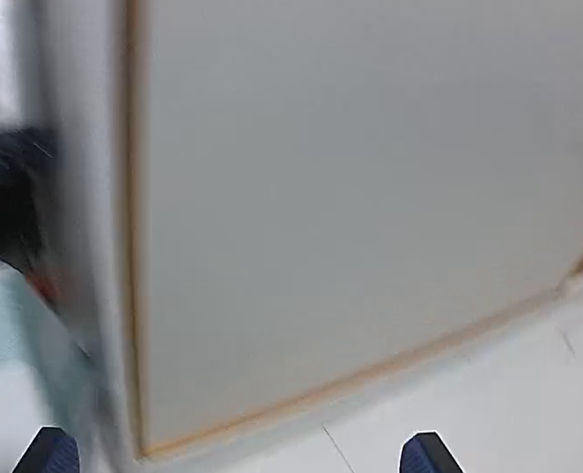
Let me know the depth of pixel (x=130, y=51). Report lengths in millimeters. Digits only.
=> 247
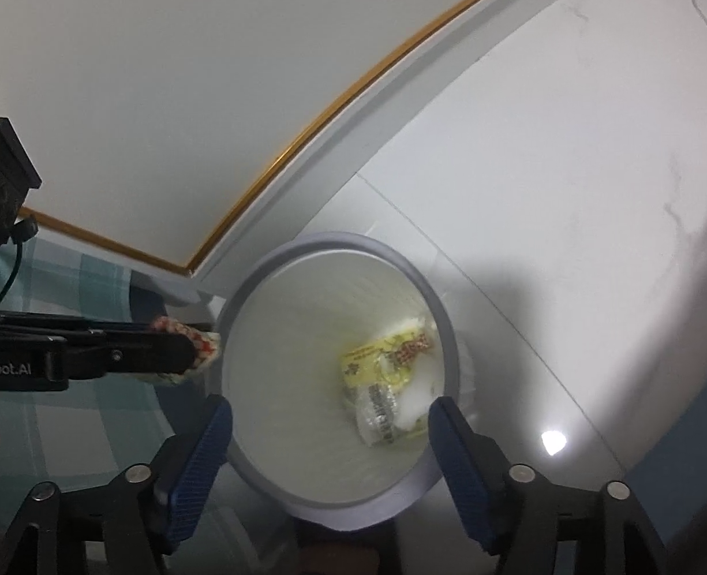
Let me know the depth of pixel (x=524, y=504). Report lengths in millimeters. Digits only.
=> 67
